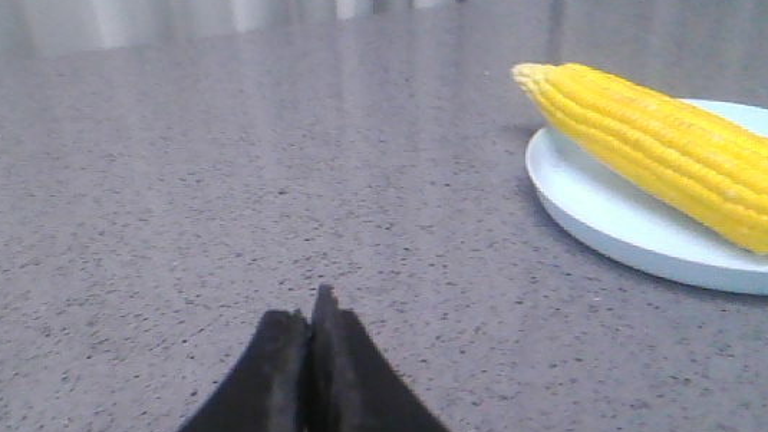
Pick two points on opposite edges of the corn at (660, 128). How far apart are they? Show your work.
Actual span ≈ 4.5 cm
Opposite edges: (630, 180), (677, 100)
Span in the image = sqrt((677 - 630)^2 + (180 - 100)^2) = 93 px
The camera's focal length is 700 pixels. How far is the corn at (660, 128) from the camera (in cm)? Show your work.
Depth = focal length * actual span / span in the image = 700 * 4.5 / 93 = 33.9 cm
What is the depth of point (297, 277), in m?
0.345
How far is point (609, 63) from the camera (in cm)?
56.8
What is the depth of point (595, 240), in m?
0.336
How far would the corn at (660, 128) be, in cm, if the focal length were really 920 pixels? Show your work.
Depth = focal length * actual span / span in the image = 920 * 4.5 / 93 = 44.5 cm
